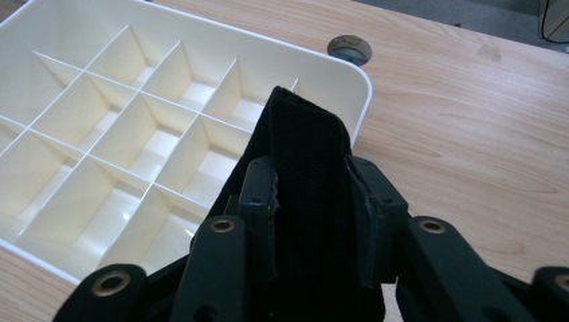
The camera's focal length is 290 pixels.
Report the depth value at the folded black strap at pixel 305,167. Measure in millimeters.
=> 94 millimeters.
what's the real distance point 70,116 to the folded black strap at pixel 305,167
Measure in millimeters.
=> 248 millimeters.
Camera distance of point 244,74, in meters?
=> 0.262 meters.
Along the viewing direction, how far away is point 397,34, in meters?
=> 0.335 meters.
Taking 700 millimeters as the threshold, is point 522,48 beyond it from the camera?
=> No.
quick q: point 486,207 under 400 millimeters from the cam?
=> Yes.
